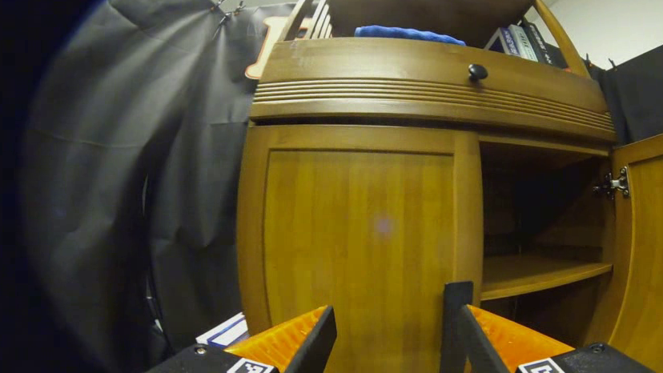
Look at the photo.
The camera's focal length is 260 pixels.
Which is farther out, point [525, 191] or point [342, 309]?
Point [525, 191]
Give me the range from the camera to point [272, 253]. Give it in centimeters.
25.5 centimetres
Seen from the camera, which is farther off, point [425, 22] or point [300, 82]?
Point [425, 22]
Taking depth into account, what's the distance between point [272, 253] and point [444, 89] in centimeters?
28.2 centimetres
